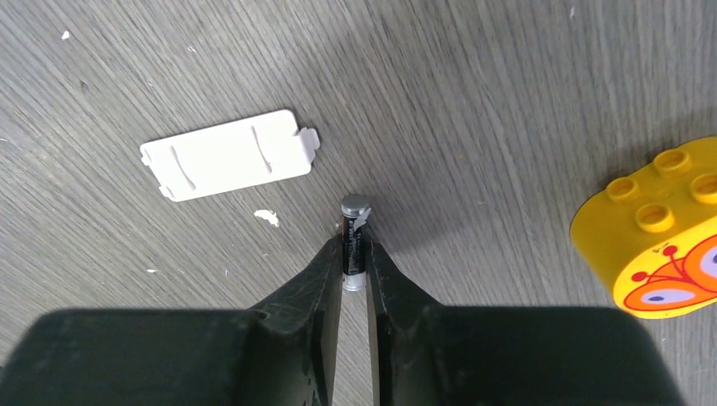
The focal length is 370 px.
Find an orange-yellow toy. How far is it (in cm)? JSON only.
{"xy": [643, 230], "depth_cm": 11.4}
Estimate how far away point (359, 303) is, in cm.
17.0
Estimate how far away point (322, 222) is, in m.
0.144
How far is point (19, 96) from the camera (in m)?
0.117
